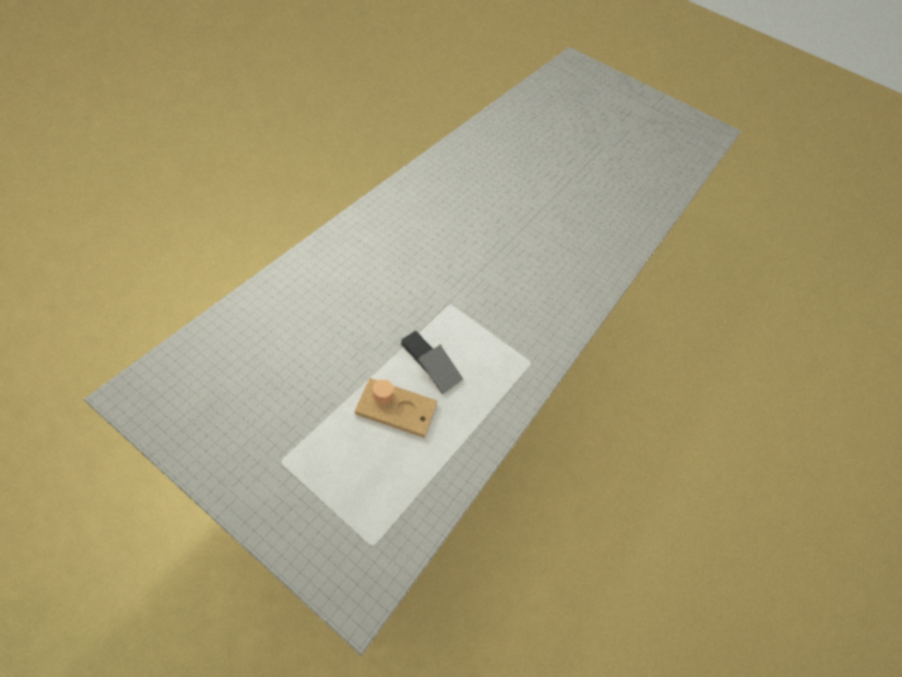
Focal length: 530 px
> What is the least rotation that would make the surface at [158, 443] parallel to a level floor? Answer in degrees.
0
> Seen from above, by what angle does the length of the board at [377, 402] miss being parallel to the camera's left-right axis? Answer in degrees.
17
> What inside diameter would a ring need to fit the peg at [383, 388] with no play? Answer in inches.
1.6
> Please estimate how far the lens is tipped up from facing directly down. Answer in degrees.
35
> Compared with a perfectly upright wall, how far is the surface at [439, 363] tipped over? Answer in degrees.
67
